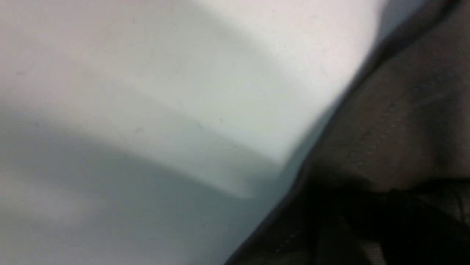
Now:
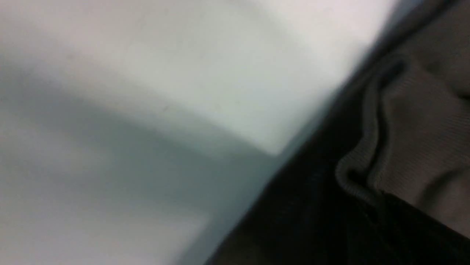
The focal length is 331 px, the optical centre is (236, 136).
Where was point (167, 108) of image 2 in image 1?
[132, 129]
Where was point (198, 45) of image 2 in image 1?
[168, 51]
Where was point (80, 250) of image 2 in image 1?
out of view
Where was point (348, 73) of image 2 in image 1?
[347, 81]
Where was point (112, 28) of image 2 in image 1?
[56, 30]
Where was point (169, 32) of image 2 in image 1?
[130, 34]
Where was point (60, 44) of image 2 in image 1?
out of view
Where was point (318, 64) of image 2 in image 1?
[313, 71]
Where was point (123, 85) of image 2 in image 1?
[74, 103]
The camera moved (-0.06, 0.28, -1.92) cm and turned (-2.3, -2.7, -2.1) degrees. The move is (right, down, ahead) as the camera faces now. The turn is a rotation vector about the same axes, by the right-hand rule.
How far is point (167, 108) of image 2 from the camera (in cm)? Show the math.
Match in image 1: (132, 129)
Lens distortion: small
With the camera's turn undone = (132, 129) rotated by (2.3, 2.7, 2.1) degrees = (149, 112)
Disparity in x = 149 - 167 = -18 px
Pixels from centre = 149 - 236 = -87 px
Depth = (focal length * move right - pixels from centre * move ahead) / disparity = (331 * (-0.06) - (-87) * (-1.92)) / (-18) = (-19.86 - 167.04) / (-18) = -186.9 / (-18) = 10.4 cm
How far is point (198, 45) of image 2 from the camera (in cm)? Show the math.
Match in image 1: (168, 51)
Lens distortion: small
With the camera's turn undone = (168, 51) rotated by (2.3, 2.7, 2.1) degrees = (187, 35)
Disparity in x = 187 - 198 = -11 px
Pixels from centre = 187 - 236 = -49 px
Depth = (focal length * move right - pixels from centre * move ahead) / disparity = (331 * (-0.06) - (-49) * (-1.92)) / (-11) = (-19.86 - 94.08) / (-11) = -113.94 / (-11) = 10.4 cm
